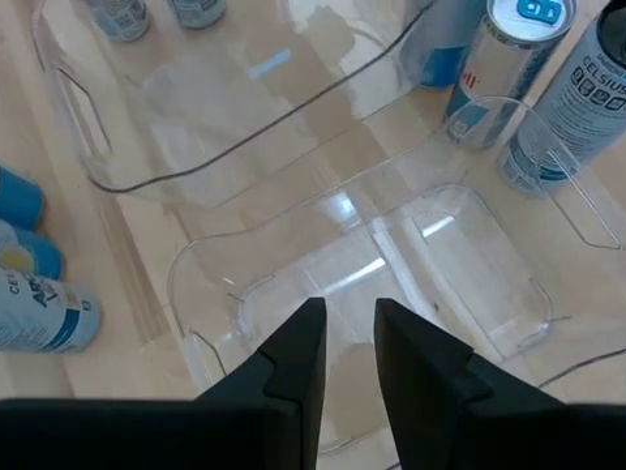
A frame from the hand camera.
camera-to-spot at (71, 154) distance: 16.1in
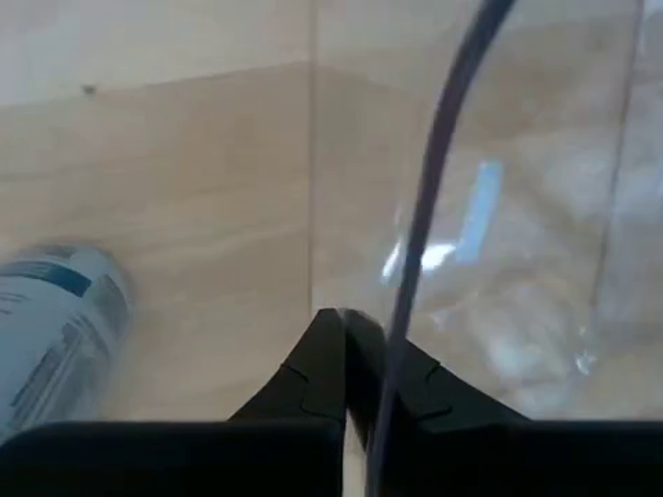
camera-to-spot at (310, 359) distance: 3.0in
